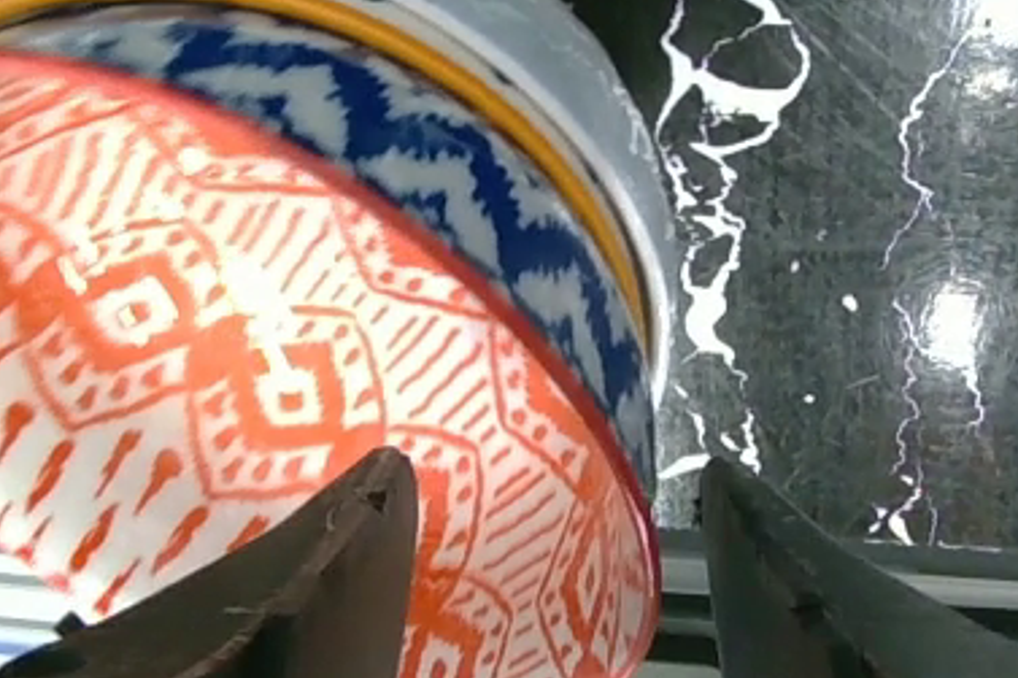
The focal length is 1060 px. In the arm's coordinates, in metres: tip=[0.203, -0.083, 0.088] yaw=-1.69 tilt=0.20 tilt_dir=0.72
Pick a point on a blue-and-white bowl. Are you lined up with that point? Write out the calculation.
Blue-and-white bowl: pixel (322, 90)
Where the gripper would land: (629, 163)
Gap right in the picture ≈ -0.023 m
Gap up in the picture ≈ 0.061 m
Picture right, in the arm's axes = (cos(yaw), sin(yaw)) = (cos(-1.69), sin(-1.69)) = (-0.119, -0.993)
Picture up, in the arm's axes = (-sin(yaw), cos(yaw)) = (0.993, -0.119)
Move = gap right × picture right + gap up × picture up = -0.023 × (-0.119, -0.993) + 0.061 × (0.993, -0.119) = (0.063, 0.016) m
Goal = tip + move = (0.203, -0.083) + (0.063, 0.016) = (0.266, -0.067) m
Length of the move = √(0.063² + 0.016²) = 0.065 m
Lined up (within 0.02 m)? 0.065 ≥ 0.02, so no
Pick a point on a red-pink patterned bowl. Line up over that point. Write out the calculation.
Red-pink patterned bowl: pixel (120, 314)
Where the gripper would land: (629, 163)
Gap right in the picture ≈ -0.073 m
Gap up in the picture ≈ 0.005 m (measured in the arm's xy plane; from this camera angle, the point appears below the landing spot)
Picture right, in the arm's axes = (cos(yaw), sin(yaw)) = (cos(-1.69), sin(-1.69)) = (-0.119, -0.993)
Picture up, in the arm's axes = (-sin(yaw), cos(yaw)) = (0.993, -0.119)
Move = gap right × picture right + gap up × picture up = -0.073 × (-0.119, -0.993) + 0.005 × (0.993, -0.119) = (0.014, 0.072) m
Goal = tip + move = (0.203, -0.083) + (0.014, 0.072) = (0.217, -0.011) m
Length of the move = √(0.014² + 0.072²) = 0.073 m
Already lined up (within 0.02 m)? 0.073 ≥ 0.02, so no
